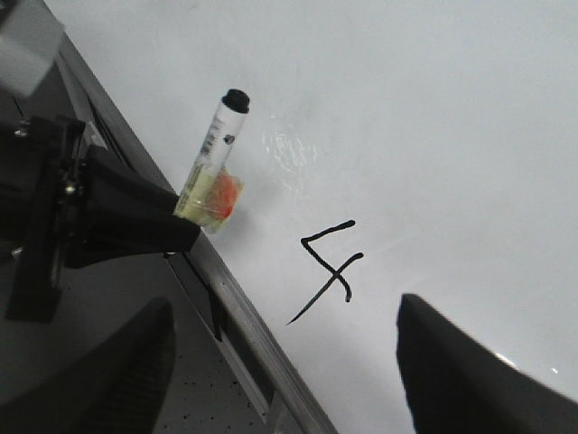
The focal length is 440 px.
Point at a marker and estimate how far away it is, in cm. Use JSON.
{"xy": [231, 112], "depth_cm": 23.0}
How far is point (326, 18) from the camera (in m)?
0.34
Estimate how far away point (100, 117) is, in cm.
45.4
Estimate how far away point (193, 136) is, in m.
0.39
